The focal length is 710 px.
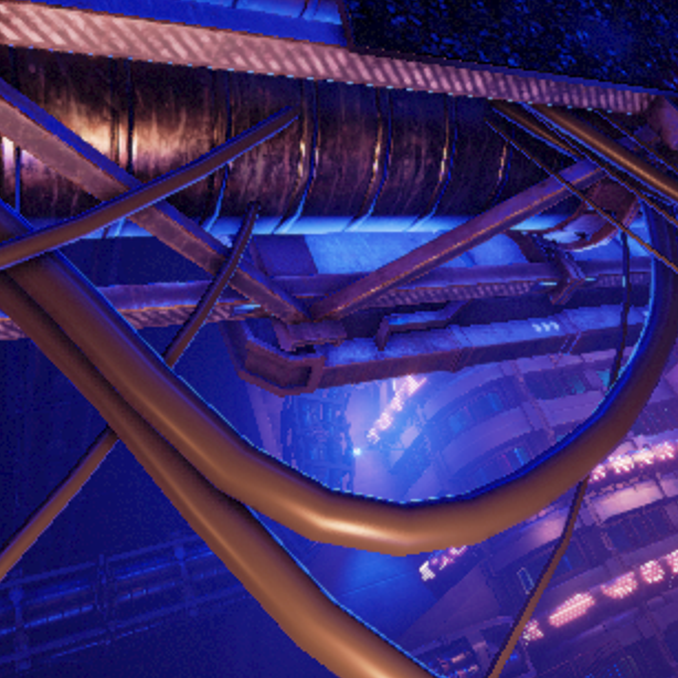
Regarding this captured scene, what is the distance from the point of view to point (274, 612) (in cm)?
269

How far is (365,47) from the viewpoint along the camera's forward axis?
3.18m

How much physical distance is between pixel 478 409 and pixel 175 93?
31898 millimetres

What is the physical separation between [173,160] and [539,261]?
3.49m

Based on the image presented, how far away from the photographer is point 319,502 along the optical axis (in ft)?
8.75

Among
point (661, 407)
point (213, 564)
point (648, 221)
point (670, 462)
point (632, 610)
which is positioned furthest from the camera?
point (661, 407)

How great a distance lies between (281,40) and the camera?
307cm

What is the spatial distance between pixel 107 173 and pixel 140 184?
25 centimetres

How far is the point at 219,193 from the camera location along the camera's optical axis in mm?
3953

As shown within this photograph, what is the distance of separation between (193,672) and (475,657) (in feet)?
79.2

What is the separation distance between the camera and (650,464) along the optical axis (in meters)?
33.4

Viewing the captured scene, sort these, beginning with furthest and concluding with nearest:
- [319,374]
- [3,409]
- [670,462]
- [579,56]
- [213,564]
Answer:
[3,409], [670,462], [213,564], [319,374], [579,56]

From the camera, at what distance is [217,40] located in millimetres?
2982

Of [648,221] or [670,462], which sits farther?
[670,462]

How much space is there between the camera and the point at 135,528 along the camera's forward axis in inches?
1944

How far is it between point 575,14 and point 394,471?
120 feet

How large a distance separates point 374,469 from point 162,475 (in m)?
37.3

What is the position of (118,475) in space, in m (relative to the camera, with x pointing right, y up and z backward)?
(-15.39, -9.49, -54.22)

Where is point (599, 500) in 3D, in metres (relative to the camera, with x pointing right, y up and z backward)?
(11.97, -7.24, -31.69)

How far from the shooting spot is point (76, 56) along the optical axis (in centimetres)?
342

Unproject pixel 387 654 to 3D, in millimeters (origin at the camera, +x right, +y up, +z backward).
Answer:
(193, -1118, -2644)

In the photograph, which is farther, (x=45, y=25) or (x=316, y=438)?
(x=316, y=438)

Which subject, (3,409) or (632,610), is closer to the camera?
(632,610)
